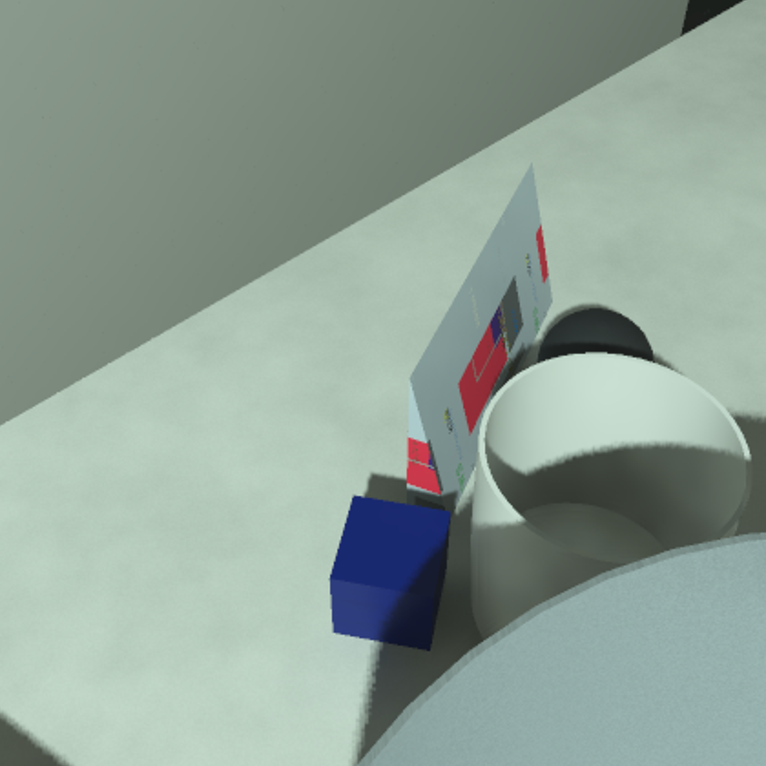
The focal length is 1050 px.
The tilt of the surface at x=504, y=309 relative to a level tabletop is 76 deg.
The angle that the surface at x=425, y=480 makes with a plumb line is 0 deg.
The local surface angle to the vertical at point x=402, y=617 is 0 deg.
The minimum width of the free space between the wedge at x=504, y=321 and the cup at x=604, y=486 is 0.016 m.
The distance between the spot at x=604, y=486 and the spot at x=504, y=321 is 0.075 m.
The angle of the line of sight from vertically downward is 43 deg.
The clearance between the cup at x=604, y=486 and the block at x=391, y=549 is 0.007 m.
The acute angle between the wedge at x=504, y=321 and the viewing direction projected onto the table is 23 deg.
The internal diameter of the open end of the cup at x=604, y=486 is 0.071 m.
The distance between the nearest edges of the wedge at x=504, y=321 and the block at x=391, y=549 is 0.018 m.
